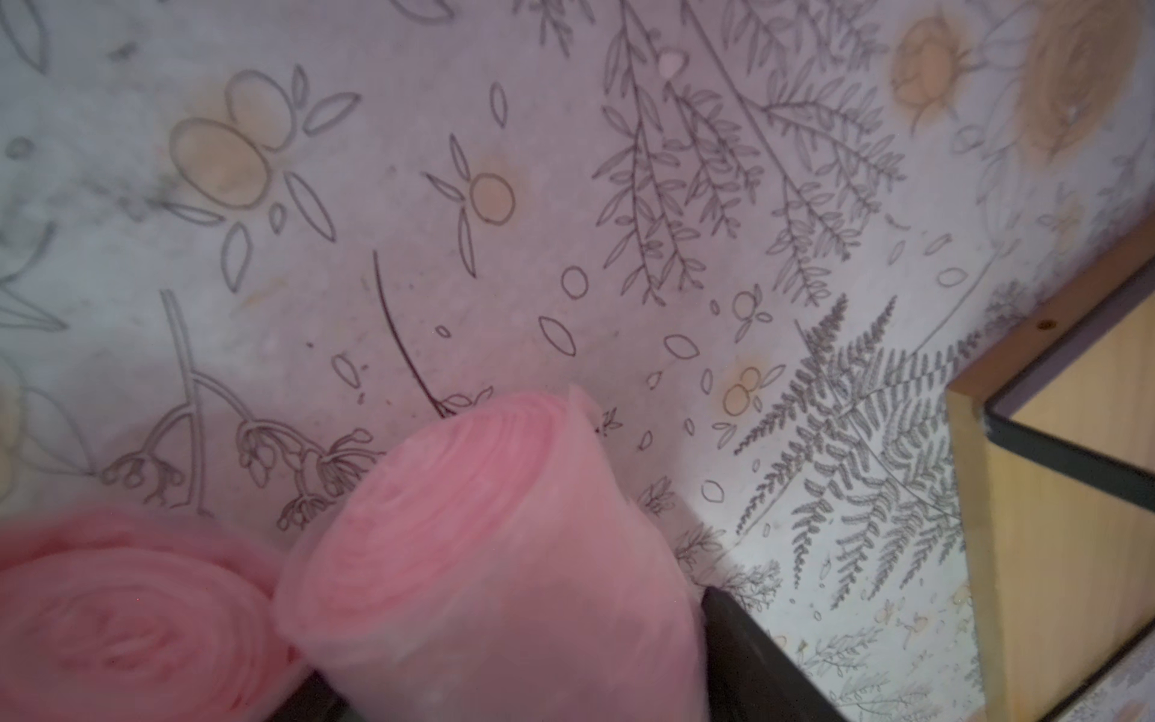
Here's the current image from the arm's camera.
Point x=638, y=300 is 0 centimetres above the table.
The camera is 8 centimetres above the table.
